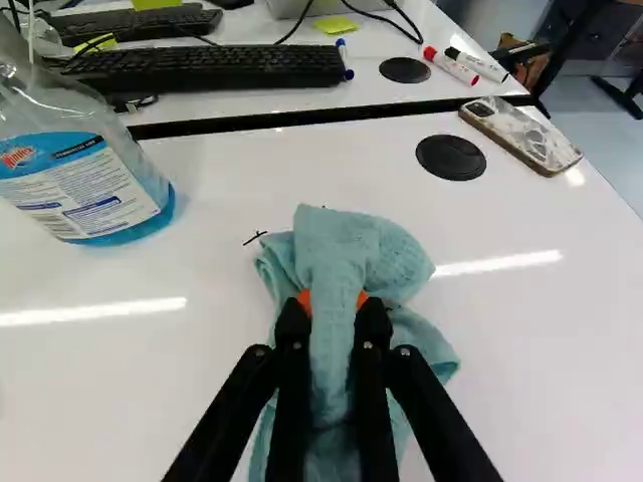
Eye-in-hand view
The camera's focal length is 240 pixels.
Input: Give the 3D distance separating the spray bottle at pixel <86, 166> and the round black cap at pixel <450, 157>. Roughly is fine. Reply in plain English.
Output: Straight-line distance, the spray bottle at pixel <86, 166> to the round black cap at pixel <450, 157>: 37 centimetres.
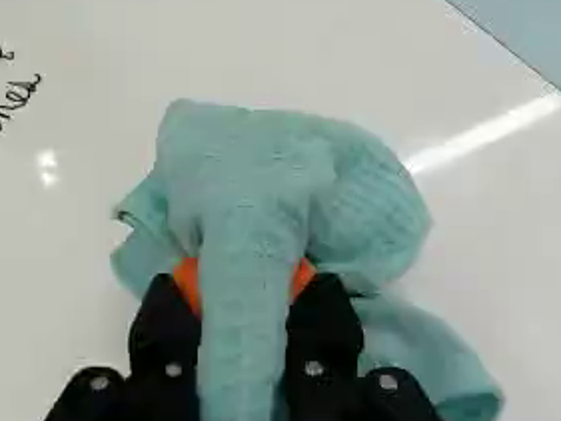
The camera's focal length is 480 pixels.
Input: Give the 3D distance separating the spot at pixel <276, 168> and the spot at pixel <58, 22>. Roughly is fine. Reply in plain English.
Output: Straight-line distance, the spot at pixel <276, 168> to the spot at pixel <58, 22>: 32 centimetres.
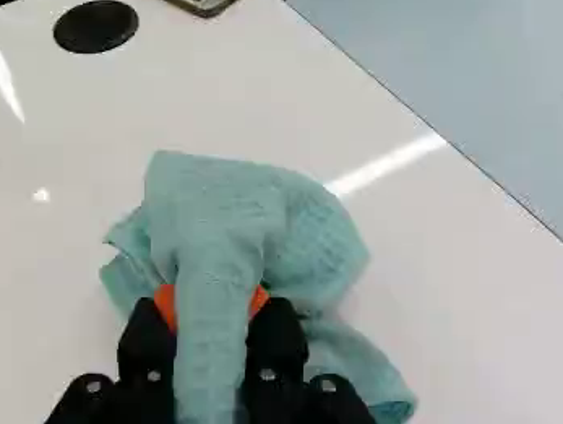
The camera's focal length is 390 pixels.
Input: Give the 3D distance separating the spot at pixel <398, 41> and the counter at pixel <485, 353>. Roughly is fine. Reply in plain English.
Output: Straight-line distance, the spot at pixel <398, 41> to the counter at pixel <485, 353>: 168 centimetres.
